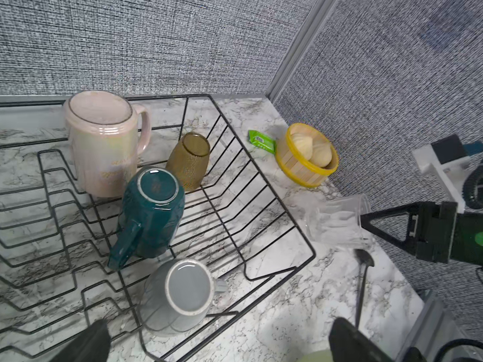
Q1. What's the z-distance of the dark teal mug at (149, 218) from the camera?
A1. Around 0.250m

Q2. Which way is the dish rack at (3, 279), left or right of the gripper jaws?
A2. Left

Q3. Give the straight-line distance between the tall pale pink mug at (107, 143) and the tool tip.
A3. Around 0.248m

Q4. Does the dark teal mug at (149, 218) sit on the left-hand side of the gripper in this picture? True or false?
A4. True

Q5. How far is the dish rack at (3, 279) beyond where the jaws currently end, along the gripper axis?
A5. Around 0.138m

